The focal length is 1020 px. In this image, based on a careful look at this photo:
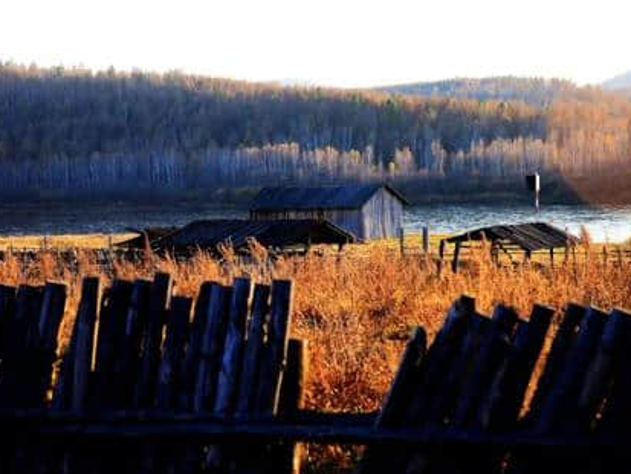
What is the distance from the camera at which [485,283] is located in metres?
10.8

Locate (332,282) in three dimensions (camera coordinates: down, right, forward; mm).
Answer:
(541, 201, 12204)

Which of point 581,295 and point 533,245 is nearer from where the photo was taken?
point 581,295

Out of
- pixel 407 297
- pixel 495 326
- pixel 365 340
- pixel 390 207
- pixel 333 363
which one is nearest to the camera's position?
pixel 495 326

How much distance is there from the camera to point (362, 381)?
7.32m

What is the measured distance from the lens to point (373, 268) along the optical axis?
42.3 feet

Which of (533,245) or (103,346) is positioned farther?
(533,245)

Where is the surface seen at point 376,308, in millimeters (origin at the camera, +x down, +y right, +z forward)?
(764, 657, 10951)

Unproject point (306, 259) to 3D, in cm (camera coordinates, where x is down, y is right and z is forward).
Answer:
(32, -13, 1474)

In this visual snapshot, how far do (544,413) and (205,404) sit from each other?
5.14 ft

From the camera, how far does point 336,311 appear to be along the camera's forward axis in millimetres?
9960

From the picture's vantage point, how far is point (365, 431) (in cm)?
448

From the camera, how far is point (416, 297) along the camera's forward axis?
11.1 m

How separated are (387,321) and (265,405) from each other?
568cm

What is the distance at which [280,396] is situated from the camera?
15.8 ft

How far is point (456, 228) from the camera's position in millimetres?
72723

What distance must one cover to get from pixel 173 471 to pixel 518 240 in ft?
65.6

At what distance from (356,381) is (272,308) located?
2.69m

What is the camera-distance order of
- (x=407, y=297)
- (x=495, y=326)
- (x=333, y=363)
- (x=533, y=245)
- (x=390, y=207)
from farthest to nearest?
1. (x=390, y=207)
2. (x=533, y=245)
3. (x=407, y=297)
4. (x=333, y=363)
5. (x=495, y=326)

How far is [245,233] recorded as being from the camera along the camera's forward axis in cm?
2813

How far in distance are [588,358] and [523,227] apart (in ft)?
73.1

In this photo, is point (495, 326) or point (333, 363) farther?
point (333, 363)

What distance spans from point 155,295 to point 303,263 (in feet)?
30.5
